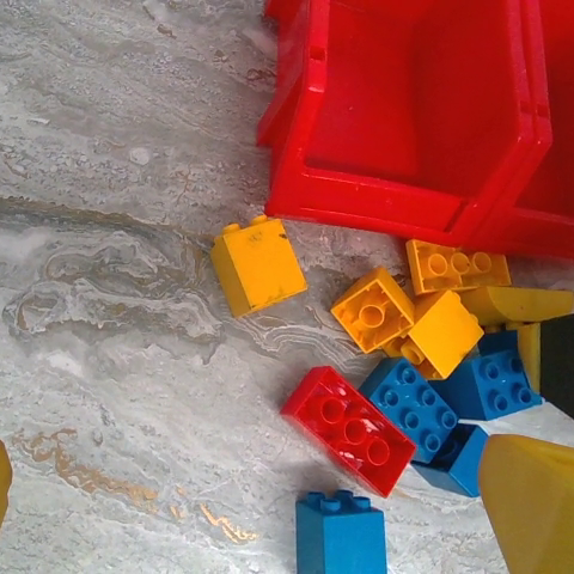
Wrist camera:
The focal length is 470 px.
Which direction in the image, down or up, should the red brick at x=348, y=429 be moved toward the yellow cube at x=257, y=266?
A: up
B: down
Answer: A
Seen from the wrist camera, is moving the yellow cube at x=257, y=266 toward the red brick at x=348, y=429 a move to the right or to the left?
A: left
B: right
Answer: B
